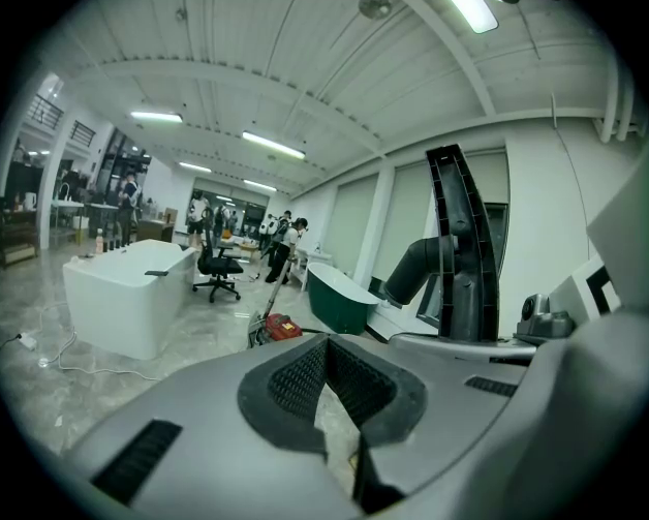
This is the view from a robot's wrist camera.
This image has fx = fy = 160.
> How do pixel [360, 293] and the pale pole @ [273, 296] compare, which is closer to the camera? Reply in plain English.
Pixel [360, 293] and the pale pole @ [273, 296] differ in depth, and the closer of them is the pale pole @ [273, 296].
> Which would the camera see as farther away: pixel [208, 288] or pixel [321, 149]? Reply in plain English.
Comparing how far pixel [208, 288] and pixel [321, 149] are from the camera, the farther is pixel [321, 149].
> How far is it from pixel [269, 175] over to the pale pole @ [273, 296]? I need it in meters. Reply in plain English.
The Euclidean distance from pixel [269, 175] to the pale pole @ [273, 296] measures 5.1 m.
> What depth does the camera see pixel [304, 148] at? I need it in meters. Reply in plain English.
Looking through the camera, pixel [304, 148] is about 2.8 m away.
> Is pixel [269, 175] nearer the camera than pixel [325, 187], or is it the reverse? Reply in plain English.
Looking at pixel [269, 175] and pixel [325, 187], the camera sits closer to pixel [325, 187].
